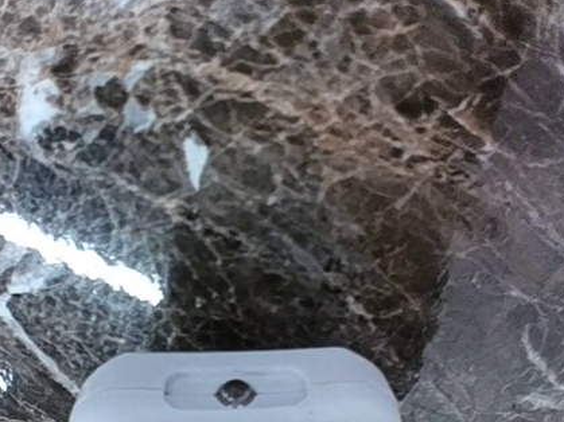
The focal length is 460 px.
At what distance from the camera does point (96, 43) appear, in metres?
The camera is 0.067 m from point (96, 43).
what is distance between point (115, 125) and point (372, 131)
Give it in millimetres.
About 41 mm.
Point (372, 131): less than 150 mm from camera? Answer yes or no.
yes
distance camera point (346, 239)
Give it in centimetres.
7.6 cm or so.
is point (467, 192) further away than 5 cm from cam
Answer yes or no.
yes
